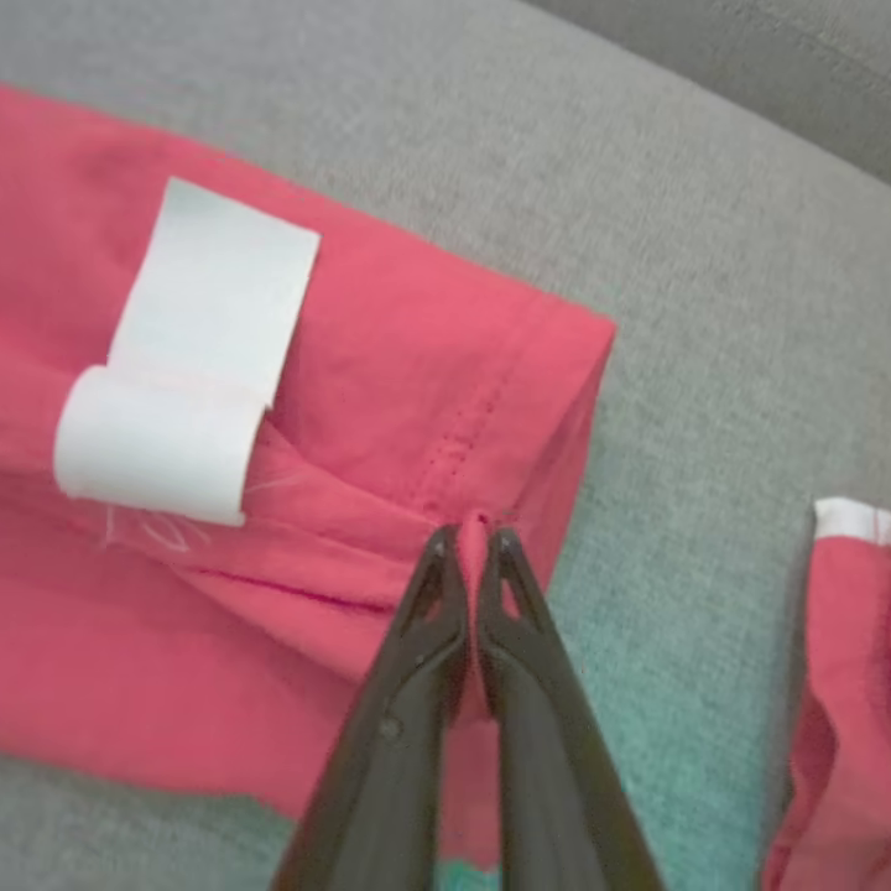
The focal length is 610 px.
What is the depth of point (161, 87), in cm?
15.1
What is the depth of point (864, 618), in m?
0.12
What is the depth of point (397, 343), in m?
0.11
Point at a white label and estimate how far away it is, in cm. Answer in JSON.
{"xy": [191, 360], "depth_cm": 10.1}
